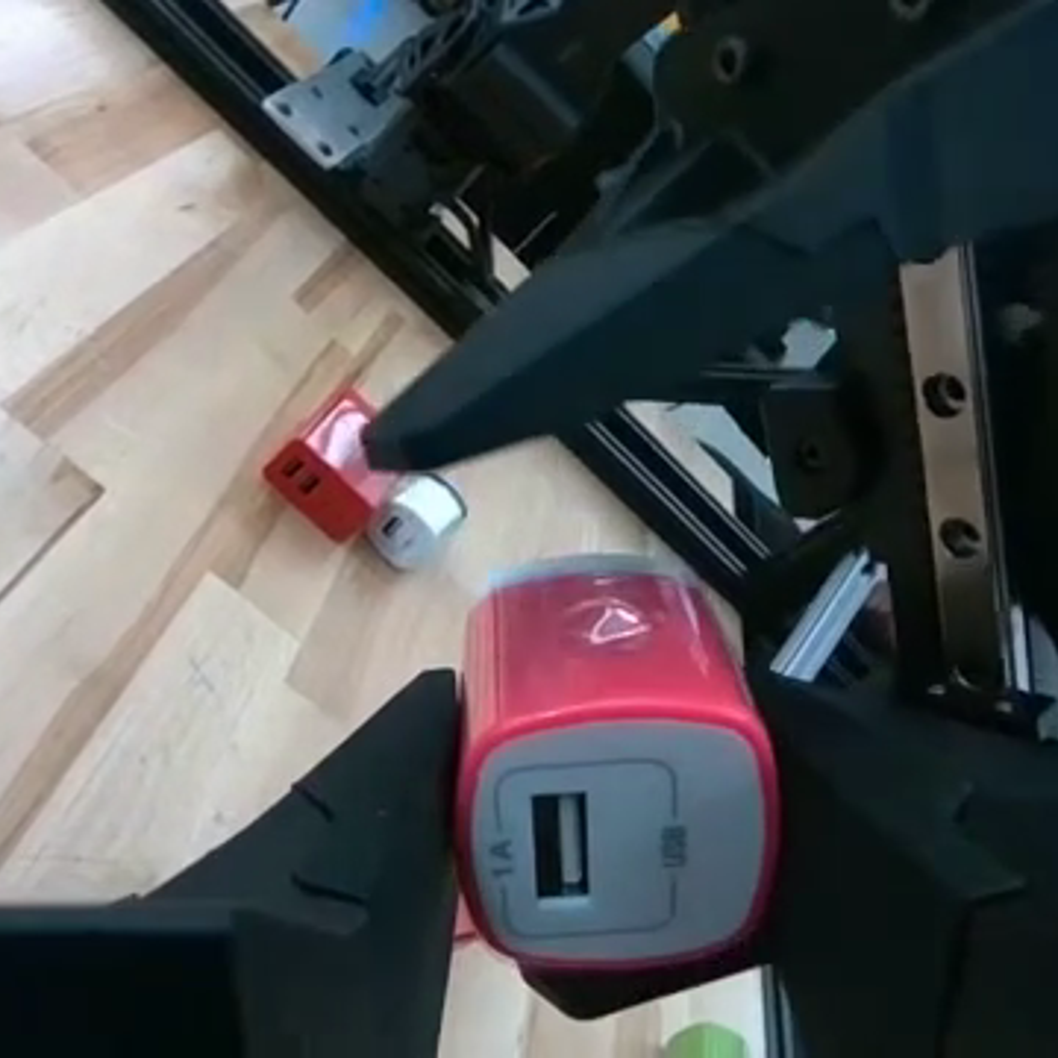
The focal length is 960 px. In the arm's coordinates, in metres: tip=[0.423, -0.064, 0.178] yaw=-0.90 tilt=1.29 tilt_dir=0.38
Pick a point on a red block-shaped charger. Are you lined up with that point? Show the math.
Red block-shaped charger: at (615, 771)
Going straight down, the gripper lands at: (608, 704)
Error right in the image ≈ -0.014 m
Error up in the image ≈ -0.021 m
Image right, in the arm's axes = (cos(yaw), sin(yaw)) = (cos(-0.90), sin(-0.90)) = (0.622, -0.783)
Image up, in the arm's axes = (-sin(yaw), cos(yaw)) = (0.783, 0.622)
Move = error right * image right + error up * image up = -0.014 * (0.622, -0.783) + (-0.021) * (0.783, 0.622) = (-0.025, -0.002) m
Goal = tip + move = (0.423, -0.064) + (-0.025, -0.002) = (0.398, -0.066) m
Distance to move = sqrt((-0.025)^2 + (-0.002)^2) = 0.025 m
Lined up (within 0.02 m)? 0.025 >= 0.02, so no
